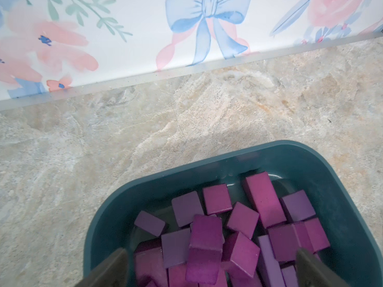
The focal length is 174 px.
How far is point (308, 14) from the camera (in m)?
0.341
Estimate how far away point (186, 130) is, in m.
0.264
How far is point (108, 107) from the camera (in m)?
0.269
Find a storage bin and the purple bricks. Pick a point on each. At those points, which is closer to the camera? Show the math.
Storage bin: at (344, 191), depth ~ 17.5 cm
Purple bricks: at (260, 196), depth ~ 20.4 cm
Depths: 17.5 < 20.4
Answer: storage bin
